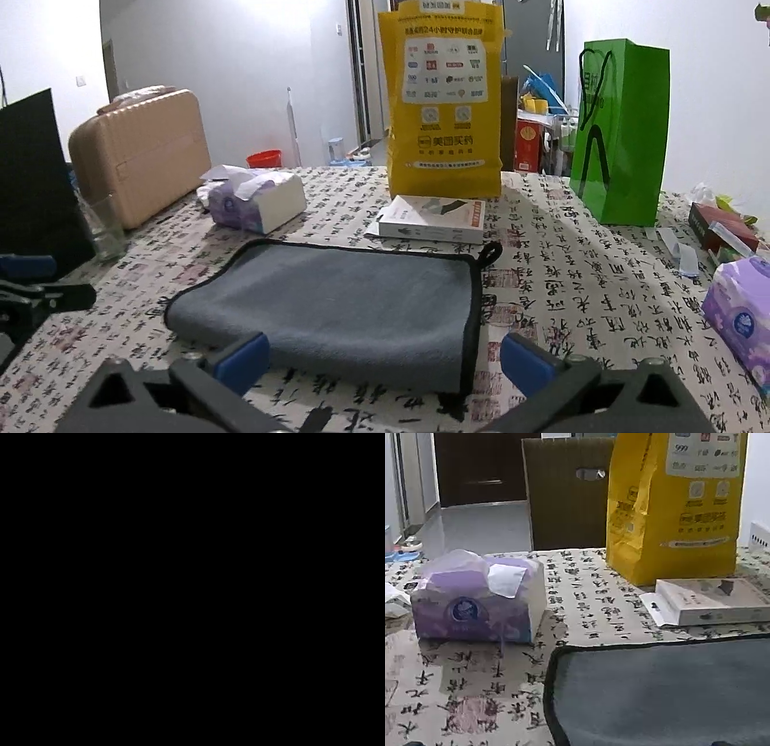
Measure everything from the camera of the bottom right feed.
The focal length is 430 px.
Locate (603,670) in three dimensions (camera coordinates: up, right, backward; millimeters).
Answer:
(-73, 23, -382)

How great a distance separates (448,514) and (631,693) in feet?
14.21

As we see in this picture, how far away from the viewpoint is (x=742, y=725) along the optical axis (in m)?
0.30

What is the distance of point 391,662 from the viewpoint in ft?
1.38

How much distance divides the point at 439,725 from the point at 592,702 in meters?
0.13

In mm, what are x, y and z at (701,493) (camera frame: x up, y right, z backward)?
(128, 161, -540)

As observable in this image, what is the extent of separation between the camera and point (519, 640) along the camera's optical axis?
0.45m

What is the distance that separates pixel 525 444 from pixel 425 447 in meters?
3.46

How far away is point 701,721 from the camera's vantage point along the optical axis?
1.004 ft

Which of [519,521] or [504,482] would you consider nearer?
[519,521]

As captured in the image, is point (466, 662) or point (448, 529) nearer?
point (466, 662)

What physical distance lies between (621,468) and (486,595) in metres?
0.29

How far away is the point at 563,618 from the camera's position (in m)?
0.51

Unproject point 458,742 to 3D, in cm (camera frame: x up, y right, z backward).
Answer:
(-11.7, -9.3, -31.2)

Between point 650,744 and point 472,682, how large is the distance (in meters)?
0.19

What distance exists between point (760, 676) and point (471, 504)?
14.964ft

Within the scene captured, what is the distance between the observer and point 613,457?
1.992 ft

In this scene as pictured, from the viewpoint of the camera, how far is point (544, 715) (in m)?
0.34

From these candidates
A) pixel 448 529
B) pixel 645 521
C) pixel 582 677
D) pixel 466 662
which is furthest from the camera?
pixel 448 529

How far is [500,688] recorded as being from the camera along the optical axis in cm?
38.0

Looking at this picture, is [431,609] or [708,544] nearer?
[431,609]

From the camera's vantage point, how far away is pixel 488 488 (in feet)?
14.94

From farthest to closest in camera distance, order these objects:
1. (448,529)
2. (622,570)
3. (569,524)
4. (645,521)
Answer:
(448,529)
(569,524)
(622,570)
(645,521)
